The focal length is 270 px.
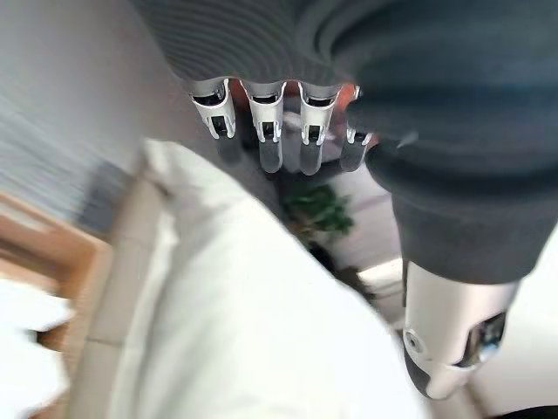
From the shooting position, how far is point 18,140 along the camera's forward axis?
69.0 centimetres

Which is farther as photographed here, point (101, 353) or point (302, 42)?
point (101, 353)

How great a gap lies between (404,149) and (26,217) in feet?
1.994

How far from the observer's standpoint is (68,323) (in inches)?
16.79

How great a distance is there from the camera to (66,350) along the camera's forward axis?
1.344 ft

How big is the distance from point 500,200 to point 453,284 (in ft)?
0.092

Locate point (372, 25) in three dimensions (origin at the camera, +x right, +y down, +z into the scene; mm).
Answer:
(14, -31, 43)

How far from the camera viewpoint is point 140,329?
0.497 metres

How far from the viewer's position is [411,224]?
6.6cm

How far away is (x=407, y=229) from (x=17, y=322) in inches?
21.49

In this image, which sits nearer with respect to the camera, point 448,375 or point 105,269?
point 448,375

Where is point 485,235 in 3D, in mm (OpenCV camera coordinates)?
(40, 2, 54)

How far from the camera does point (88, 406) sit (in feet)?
1.305

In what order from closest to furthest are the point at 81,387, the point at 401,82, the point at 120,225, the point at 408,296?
the point at 401,82 → the point at 408,296 → the point at 81,387 → the point at 120,225

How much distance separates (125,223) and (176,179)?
0.588 feet

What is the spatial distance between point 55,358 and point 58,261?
210mm

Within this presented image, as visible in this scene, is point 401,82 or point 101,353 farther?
point 101,353

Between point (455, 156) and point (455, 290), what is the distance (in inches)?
1.43

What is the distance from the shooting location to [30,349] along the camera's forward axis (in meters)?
0.368

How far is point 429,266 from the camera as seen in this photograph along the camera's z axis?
68 mm

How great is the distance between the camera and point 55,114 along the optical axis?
81.2cm

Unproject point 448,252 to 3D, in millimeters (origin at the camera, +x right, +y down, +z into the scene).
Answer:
(38, 7, 62)

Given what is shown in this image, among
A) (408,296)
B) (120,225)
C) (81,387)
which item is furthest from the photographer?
(120,225)
